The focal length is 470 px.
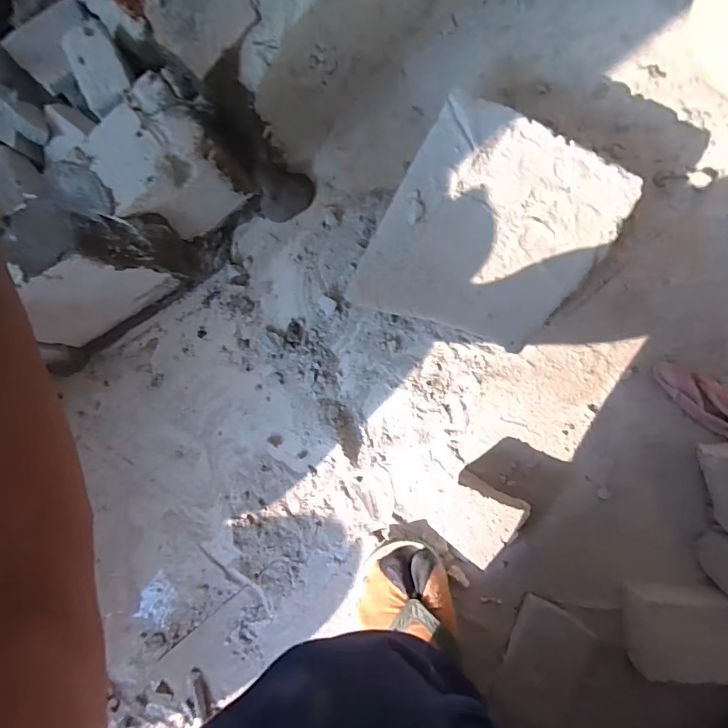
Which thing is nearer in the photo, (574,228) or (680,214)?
(574,228)

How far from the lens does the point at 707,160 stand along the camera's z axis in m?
0.470

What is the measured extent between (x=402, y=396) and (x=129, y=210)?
321 millimetres

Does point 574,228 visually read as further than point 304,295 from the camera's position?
No

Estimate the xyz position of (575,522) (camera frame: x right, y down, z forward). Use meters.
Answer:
(0.221, 0.165, 0.488)

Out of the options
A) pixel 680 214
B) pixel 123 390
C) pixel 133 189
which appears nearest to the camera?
pixel 133 189

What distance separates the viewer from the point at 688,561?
0.465 m

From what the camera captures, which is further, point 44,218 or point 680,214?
point 680,214

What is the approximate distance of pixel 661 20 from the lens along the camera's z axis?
1.554 feet

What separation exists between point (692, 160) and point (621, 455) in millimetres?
306

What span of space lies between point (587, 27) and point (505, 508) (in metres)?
0.503

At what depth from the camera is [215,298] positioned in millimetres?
557

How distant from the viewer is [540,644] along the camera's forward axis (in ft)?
1.542

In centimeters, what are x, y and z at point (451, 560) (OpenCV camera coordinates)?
(9.5, 21.2, 50.5)

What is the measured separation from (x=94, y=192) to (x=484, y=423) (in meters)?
0.431

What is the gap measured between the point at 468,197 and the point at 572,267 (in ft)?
0.373

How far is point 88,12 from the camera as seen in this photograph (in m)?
0.472

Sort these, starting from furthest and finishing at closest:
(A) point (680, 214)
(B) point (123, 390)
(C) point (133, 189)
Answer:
1. (B) point (123, 390)
2. (A) point (680, 214)
3. (C) point (133, 189)

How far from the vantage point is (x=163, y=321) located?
22.34 inches

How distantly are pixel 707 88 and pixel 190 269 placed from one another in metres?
0.571

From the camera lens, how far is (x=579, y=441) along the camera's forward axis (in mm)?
486

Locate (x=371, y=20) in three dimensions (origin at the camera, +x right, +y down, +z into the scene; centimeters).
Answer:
(0.7, -31.0, 42.2)

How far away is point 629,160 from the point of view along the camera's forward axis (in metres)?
0.481
